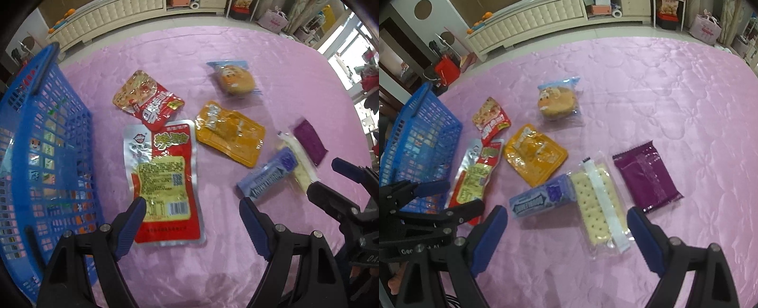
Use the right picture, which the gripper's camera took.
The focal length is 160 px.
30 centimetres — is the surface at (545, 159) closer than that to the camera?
yes
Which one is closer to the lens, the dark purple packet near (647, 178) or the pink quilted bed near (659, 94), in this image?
Looks like the dark purple packet.
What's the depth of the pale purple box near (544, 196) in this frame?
Depth: 16.2 centimetres.
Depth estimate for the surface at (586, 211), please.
That's 16.3 centimetres.
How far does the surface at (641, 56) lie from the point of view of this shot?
The camera is 25.0 centimetres from the surface at (641, 56).
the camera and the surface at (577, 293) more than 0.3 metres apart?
no
